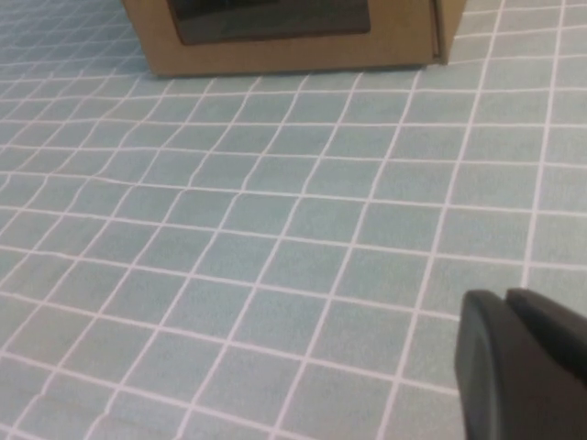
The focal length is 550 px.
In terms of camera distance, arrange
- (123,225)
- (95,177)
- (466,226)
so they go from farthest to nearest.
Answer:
(95,177) > (123,225) > (466,226)

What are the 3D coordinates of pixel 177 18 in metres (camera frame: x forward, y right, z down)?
(0.490, -0.095, -0.182)

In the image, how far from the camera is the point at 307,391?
0.270 meters

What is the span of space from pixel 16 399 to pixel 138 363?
2.92 inches

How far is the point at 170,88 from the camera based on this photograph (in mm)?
531

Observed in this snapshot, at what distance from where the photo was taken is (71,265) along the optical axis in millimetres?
386

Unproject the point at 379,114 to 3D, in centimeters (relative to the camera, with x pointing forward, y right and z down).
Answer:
(41.2, 6.9, -8.4)

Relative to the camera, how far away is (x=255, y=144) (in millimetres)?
429

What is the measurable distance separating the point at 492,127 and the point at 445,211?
81 millimetres

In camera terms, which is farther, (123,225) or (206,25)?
(206,25)

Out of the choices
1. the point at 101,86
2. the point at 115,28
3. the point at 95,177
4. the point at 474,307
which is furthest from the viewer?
the point at 115,28

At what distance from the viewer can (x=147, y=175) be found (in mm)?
438

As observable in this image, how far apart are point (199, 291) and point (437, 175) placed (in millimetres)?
165

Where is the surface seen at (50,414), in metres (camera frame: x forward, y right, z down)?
(0.301, -0.127, 0.102)

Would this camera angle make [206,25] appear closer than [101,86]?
Yes

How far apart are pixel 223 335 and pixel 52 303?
0.130 metres

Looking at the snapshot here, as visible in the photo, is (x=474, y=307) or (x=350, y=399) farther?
(x=350, y=399)

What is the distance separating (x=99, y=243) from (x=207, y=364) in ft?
0.478

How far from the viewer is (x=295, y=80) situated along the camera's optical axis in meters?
0.479

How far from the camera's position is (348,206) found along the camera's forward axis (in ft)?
1.158

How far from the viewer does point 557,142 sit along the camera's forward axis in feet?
1.125

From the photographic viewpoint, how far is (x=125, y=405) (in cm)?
29.3
